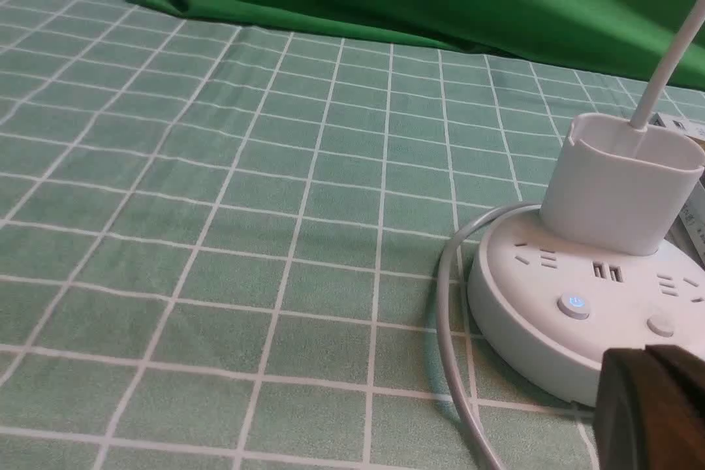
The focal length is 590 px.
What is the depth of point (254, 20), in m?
0.590
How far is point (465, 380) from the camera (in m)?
0.284
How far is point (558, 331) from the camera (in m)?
0.274
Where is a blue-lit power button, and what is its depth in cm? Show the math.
Location: (572, 304)
Edges: (559, 297), (589, 313)
Size in pixels = sqrt((589 - 559)^2 + (313 - 297)^2) = 34 px
Real size ≈ 1.6 cm
Distance from the camera = focal length * real size / size in pixels = 590 * 1.6 / 34 = 27.8 cm
